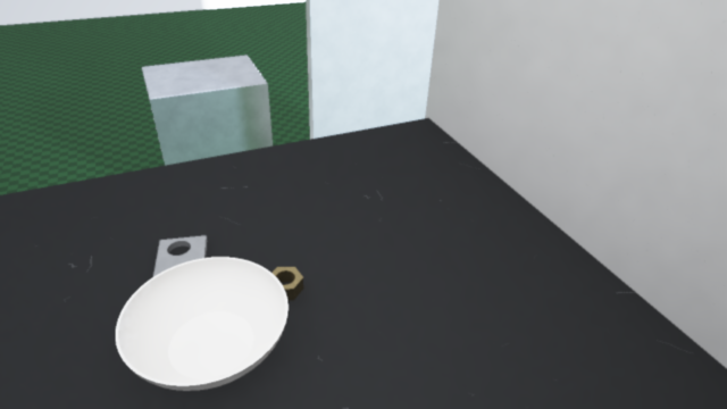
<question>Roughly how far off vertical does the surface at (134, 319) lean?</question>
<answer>Approximately 30°</answer>
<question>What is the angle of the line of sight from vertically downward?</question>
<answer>Approximately 54°</answer>
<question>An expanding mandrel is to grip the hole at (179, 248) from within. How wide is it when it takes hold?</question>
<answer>Approximately 25 mm</answer>
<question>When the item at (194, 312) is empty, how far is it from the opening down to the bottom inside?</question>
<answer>Approximately 41 mm</answer>
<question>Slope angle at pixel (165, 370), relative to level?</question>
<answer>Approximately 41°</answer>
